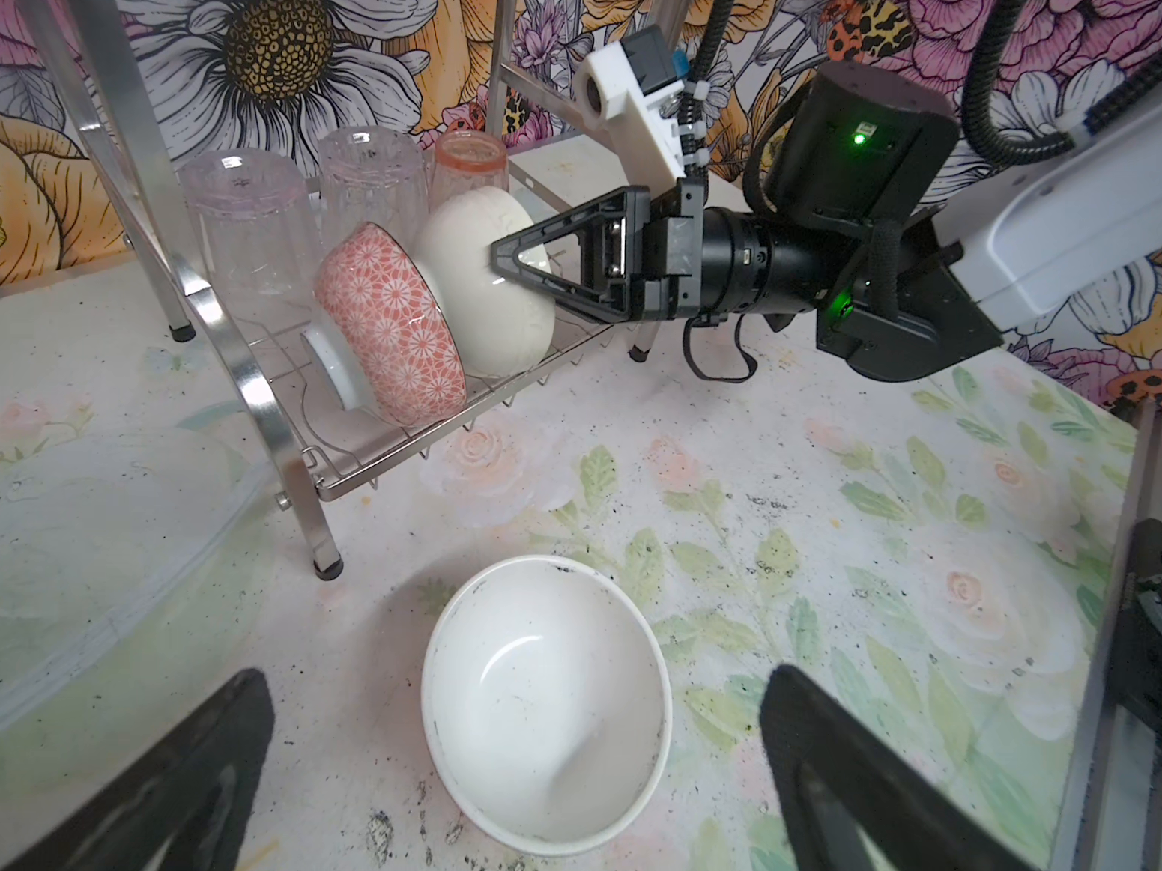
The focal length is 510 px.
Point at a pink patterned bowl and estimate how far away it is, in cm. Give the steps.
Position in the image: (370, 286)
Edge pixels: (351, 349), (437, 304)
Size in pixels = √((437 - 351)² + (349 - 304)²) = 97 px
Real size ≈ 4.8 cm
Distance = focal length · real size / size in pixels = 510 · 4.8 / 97 = 25.2 cm
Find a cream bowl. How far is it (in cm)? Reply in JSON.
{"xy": [545, 673], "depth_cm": 29.0}
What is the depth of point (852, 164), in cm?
24.9
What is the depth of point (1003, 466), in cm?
45.3
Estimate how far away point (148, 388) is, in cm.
36.5
